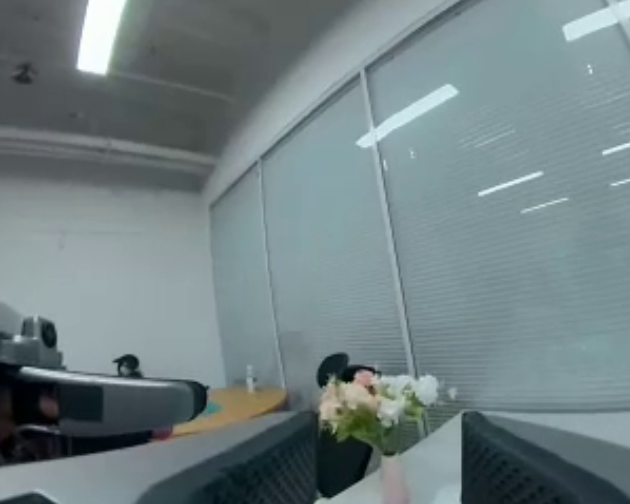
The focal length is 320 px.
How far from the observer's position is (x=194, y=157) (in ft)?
10.426

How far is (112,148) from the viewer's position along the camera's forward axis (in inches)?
105.48

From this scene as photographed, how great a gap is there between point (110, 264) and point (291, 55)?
2.452 m

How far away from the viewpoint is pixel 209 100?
3439mm

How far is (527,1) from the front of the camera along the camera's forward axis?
88.3 centimetres

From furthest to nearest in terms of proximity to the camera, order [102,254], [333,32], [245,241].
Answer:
[102,254]
[245,241]
[333,32]

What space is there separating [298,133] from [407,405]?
186.4cm

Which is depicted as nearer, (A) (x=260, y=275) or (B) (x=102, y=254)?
(A) (x=260, y=275)

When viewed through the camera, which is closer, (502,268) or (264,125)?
(502,268)

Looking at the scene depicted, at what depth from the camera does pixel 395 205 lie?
1409 millimetres

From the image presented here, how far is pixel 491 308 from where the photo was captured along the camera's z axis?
1.032m

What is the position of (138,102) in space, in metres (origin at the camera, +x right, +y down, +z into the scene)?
(-2.042, -1.654, 3.331)

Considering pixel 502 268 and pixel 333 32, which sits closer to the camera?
pixel 502 268

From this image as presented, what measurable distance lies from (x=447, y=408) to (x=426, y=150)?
43.20 inches

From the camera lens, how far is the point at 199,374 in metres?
2.952

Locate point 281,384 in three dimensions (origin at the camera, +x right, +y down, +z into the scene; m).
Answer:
(-0.255, 0.926, 2.178)

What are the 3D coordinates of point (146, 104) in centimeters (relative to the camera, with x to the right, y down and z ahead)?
(-195.3, -163.9, 337.0)

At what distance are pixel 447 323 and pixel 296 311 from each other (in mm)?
1065

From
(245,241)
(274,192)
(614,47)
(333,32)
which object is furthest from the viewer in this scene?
(245,241)

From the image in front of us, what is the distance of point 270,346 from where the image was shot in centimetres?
228.4

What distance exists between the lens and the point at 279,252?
2.194 meters

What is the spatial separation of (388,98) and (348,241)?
2.469 ft

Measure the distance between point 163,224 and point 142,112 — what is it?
134.6cm
